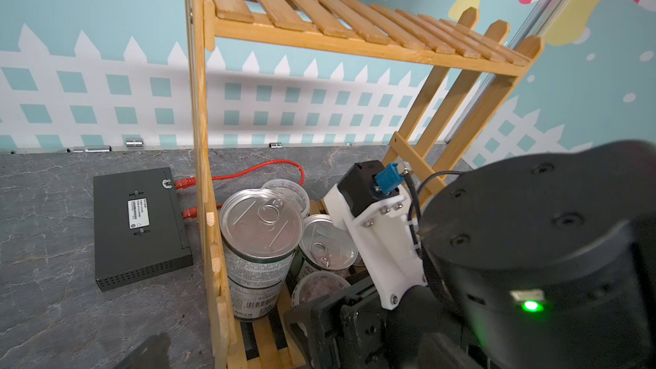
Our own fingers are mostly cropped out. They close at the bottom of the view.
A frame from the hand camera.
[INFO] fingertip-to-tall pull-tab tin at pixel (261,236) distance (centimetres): 12.6
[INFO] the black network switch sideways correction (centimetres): left 19.0
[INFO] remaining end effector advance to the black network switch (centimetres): 22.1
